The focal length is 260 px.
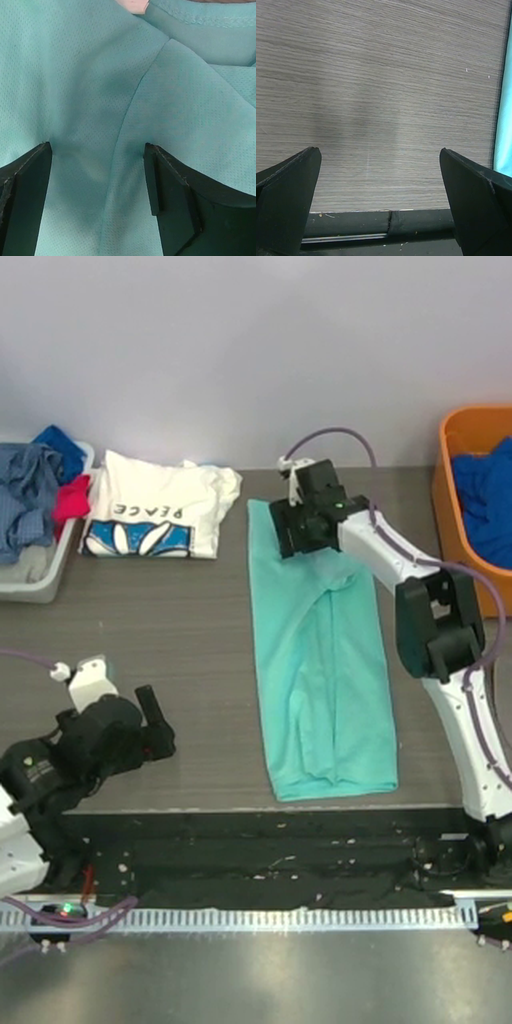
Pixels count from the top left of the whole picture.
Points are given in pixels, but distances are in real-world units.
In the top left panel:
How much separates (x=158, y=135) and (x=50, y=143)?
2.49 inches

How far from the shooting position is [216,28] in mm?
147

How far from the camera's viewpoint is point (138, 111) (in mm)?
148

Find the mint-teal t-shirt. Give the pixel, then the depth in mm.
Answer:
(88, 93), 141 mm

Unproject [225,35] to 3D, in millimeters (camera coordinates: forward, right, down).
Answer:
(149, 55, -53)

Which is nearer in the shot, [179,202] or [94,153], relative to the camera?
[179,202]

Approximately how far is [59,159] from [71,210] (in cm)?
3.2

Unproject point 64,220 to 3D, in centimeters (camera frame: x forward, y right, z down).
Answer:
(15.1, -3.8, 5.5)

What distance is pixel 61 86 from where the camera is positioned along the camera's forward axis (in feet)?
0.450

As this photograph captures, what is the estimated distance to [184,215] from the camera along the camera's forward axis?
0.283 ft

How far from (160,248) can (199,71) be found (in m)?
0.107

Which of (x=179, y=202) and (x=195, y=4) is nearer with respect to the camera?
(x=179, y=202)

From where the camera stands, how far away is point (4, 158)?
0.143 m

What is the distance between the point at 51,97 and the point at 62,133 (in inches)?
0.84

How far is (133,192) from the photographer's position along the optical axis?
6.08 inches

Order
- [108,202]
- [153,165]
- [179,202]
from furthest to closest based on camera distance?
[108,202] → [153,165] → [179,202]

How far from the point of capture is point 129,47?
13.9 centimetres

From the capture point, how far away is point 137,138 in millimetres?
150
